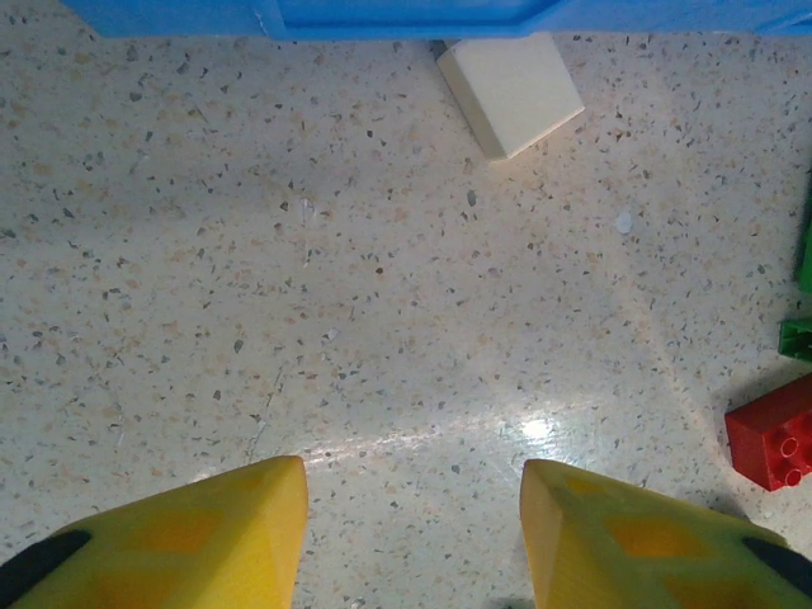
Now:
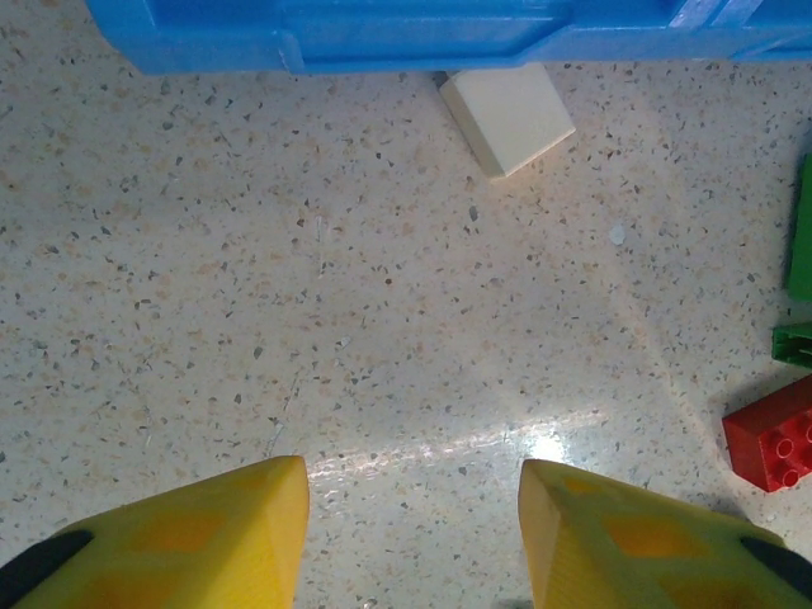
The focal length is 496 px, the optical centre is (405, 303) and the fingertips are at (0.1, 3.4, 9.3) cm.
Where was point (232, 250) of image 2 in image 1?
[210, 236]
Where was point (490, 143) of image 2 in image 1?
[491, 121]
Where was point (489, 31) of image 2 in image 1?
out of view
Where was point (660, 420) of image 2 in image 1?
[661, 416]
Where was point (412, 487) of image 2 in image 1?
[403, 486]
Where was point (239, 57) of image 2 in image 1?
[209, 18]
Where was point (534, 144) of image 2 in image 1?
[539, 123]
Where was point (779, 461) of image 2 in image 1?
[783, 460]
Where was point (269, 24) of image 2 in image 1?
out of view
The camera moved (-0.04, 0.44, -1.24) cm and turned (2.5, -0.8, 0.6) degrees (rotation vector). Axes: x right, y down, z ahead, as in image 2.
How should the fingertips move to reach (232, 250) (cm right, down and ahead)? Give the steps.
Match in image 1: (210, 236)
Lens distortion: small
Without the rotation = (210, 236) rotated by (-2.5, 0.8, -0.6) degrees = (218, 260)
Parallax in x = 218 - 232 = -14 px
Pixels from centre = 218 - 405 = -187 px
Depth = (focal length * move right - pixels from centre * move ahead) / parallax = (496 * (-0.04) - (-187) * (-1.24)) / (-14) = (-19.84 - 231.88) / (-14) = -251.72 / (-14) = 18.0 cm
Right of the camera = (x - centre x) * depth / focal length = (232 - 405) * 18.0 / 496 = -6.3 cm
Down from the camera = (y - centre y) * depth / focal length = (250 - 303) * 18.0 / 496 = -1.9 cm
Offset = (right, down, depth) - fingertips = (-6.3, -1.9, 18.0) - (0.1, 3.4, 9.3) = (-6.4, -5.3, 8.7) cm
Between the fingers? no
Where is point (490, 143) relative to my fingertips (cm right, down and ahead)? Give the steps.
Match in image 1: (491, 121)
Lens distortion: small
Without the rotation = (491, 121) rotated by (-2.5, 0.8, -0.6) degrees = (495, 144)
Parallax in x = 495 - 490 = 5 px, too small to triangulate
Estimated depth: about 16.9 cm
Right of the camera = (x - centre x) * depth / focal length = (490 - 405) * 16.9 / 496 = 2.9 cm
Down from the camera = (y - centre y) * depth / focal length = (143 - 303) * 16.9 / 496 = -5.5 cm
Offset = (right, down, depth) - fingertips = (2.9, -5.5, 16.9) - (0.1, 3.4, 9.3) = (2.8, -8.9, 7.6) cm
Between the fingers? no
